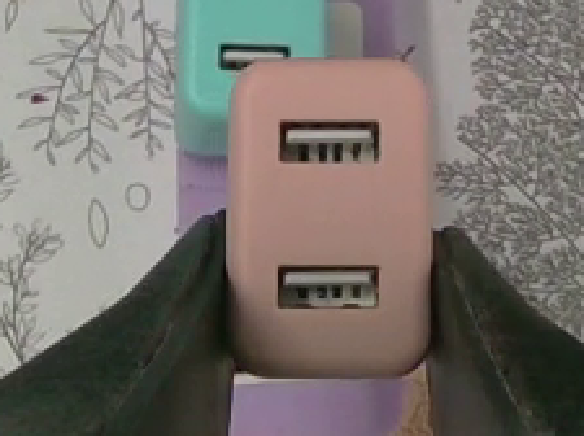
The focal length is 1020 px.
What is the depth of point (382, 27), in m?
0.23
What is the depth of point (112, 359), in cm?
9.0
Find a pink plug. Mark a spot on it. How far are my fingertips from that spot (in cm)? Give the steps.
Where the fingertips would meet: pixel (333, 246), depth ≈ 14.9 cm
Pink plug: pixel (328, 219), depth ≈ 12.3 cm
Forward = object depth - fingertip depth = 12.3 - 14.9 = -2.6 cm
Right of the fingertips ≈ 0.0 cm
Down from the fingertips ≈ -0.7 cm
Straight-line distance = √(forward² + right² + down²) = √((-2.6)² + 0.0² + (-0.7)²) = 2.7 cm
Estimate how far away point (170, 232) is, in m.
0.25
